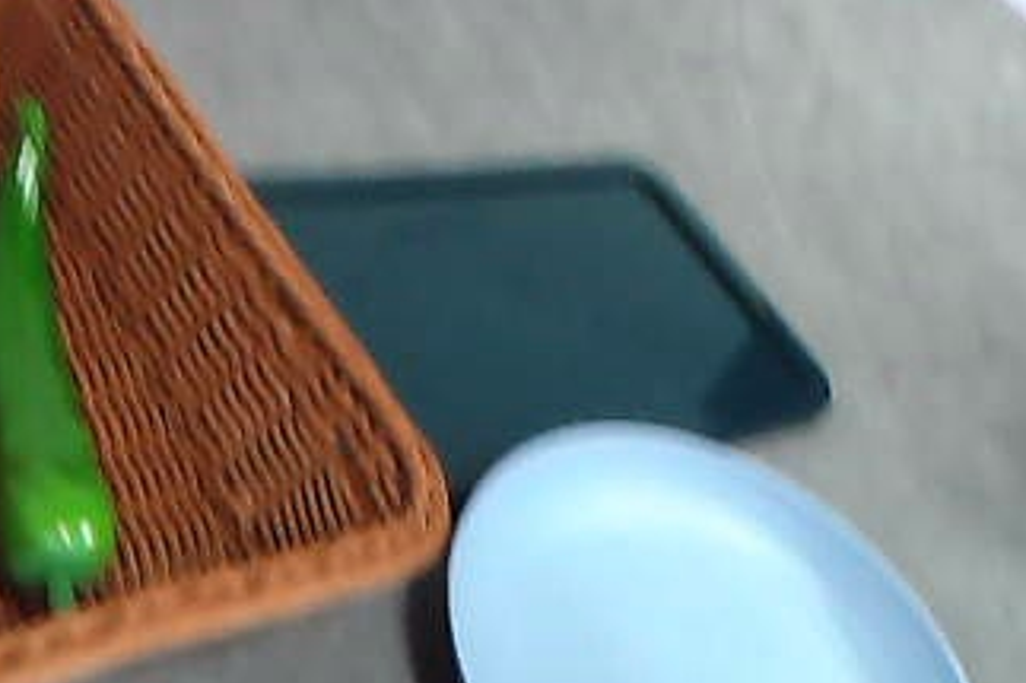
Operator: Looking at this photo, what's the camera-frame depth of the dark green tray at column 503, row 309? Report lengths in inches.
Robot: 22.3 inches
